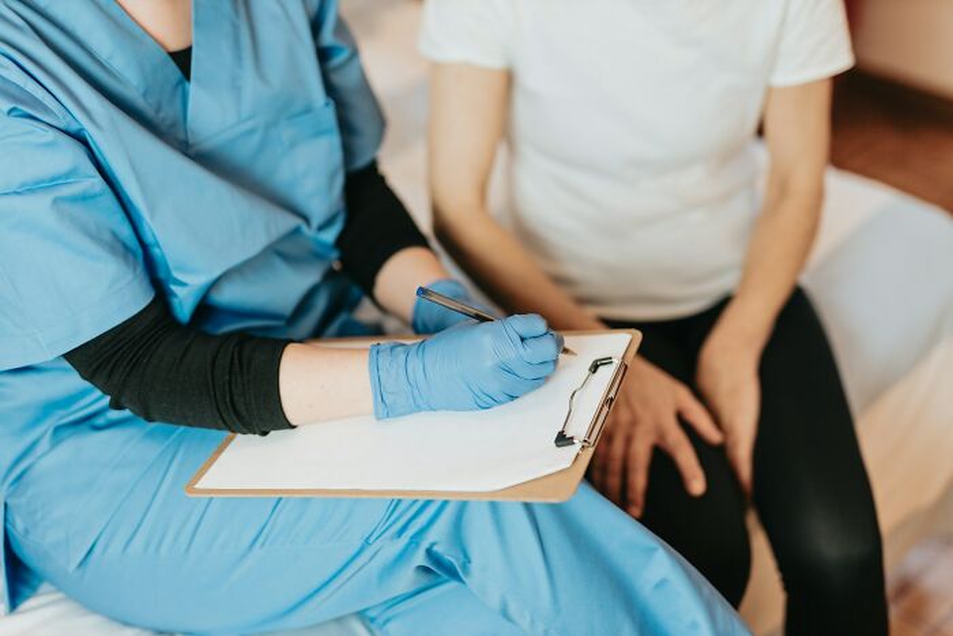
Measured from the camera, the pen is 111.5 cm away.
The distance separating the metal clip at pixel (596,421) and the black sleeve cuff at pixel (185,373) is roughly 30.8 cm.
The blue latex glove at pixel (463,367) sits 102.8 cm from the camera.
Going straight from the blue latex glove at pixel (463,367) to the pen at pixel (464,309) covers 9.6 cm.
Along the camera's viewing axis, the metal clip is 101.1 cm out.
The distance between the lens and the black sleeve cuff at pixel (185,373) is 107.2 cm.
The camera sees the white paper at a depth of 105.3 cm.
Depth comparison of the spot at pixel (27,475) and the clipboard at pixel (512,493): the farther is the spot at pixel (27,475).
